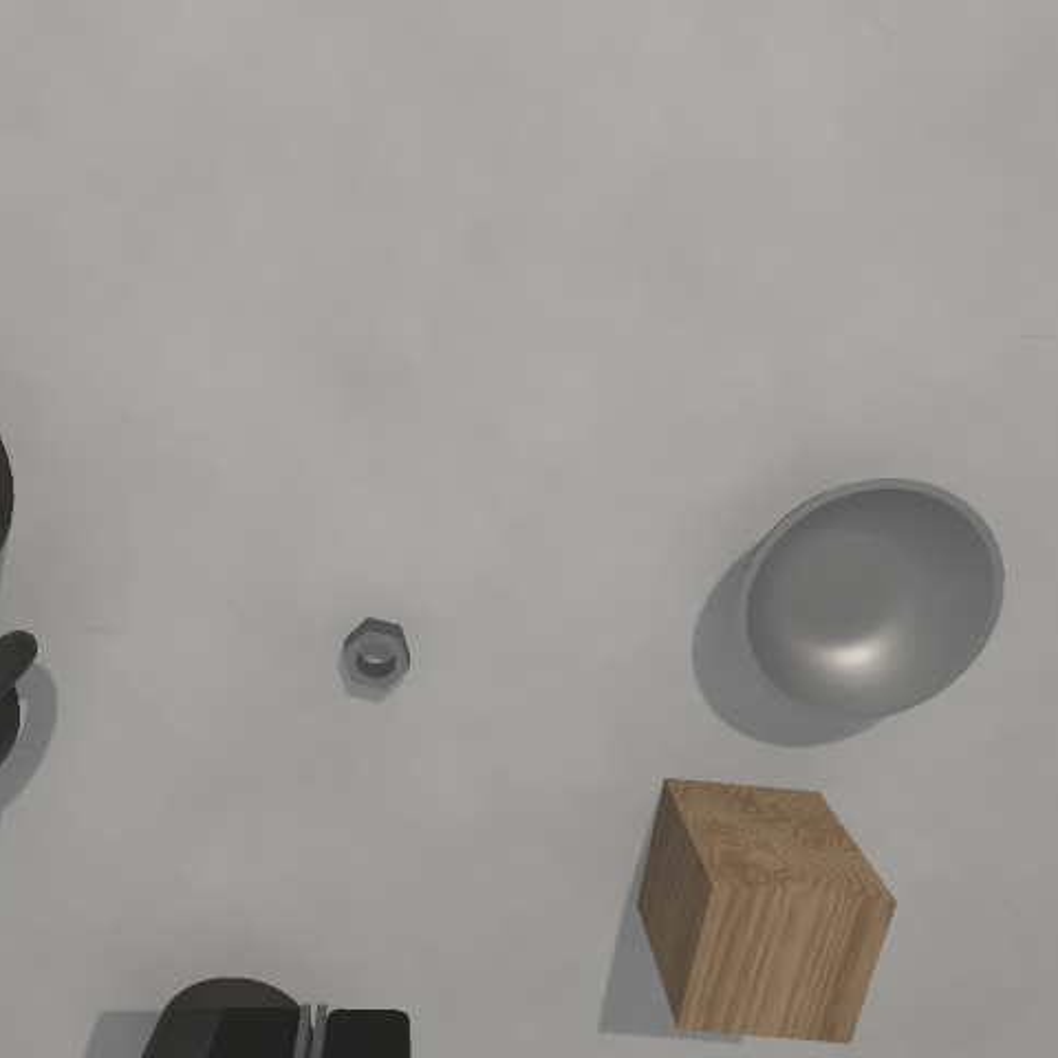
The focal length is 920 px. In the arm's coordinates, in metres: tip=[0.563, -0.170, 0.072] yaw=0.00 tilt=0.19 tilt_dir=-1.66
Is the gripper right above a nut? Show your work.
Nut: pixel (375, 671)
Where the gripper would land: (361, 644)
Error right in the picture ≈ 0.004 m
Error up in the picture ≈ -0.012 m
Picture right, in the arm's axes = (cos(yaw), sin(yaw)) = (cos(0.00), sin(0.00)) = (1.000, 0.000)
Picture up, in the arm's axes = (-sin(yaw), cos(yaw)) = (0.000, 1.000)
Move = error right · picture right + error up · picture up = 0.004 · (1.000, 0.000) + (-0.012) · (0.000, 1.000) = (0.004, -0.012) m
Goal = tip + move = (0.563, -0.170) + (0.004, -0.012) = (0.567, -0.182) m
Distance to move = √(0.004² + (-0.012)²) = 0.013 m
Lined up (within 0.02 m)? 0.013 < 0.02, so yes
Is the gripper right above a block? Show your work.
Block: pixel (761, 911)
Where the gripper would land: (361, 644)
Error right in the picture ≈ 0.120 m
Error up in the picture ≈ -0.060 m
Picture right, in the arm's axes = (cos(yaw), sin(yaw)) = (cos(0.00), sin(0.00)) = (1.000, 0.000)
Picture up, in the arm's axes = (-sin(yaw), cos(yaw)) = (0.000, 1.000)
Move = error right · picture right + error up · picture up = 0.120 · (1.000, 0.000) + (-0.060) · (0.000, 1.000) = (0.120, -0.060) m
Goal = tip + move = (0.563, -0.170) + (0.120, -0.060) = (0.683, -0.230) m
Distance to move = √(0.120² + (-0.060)²) = 0.134 m
Lined up (within 0.02 m)? 0.134 ≥ 0.02, so no
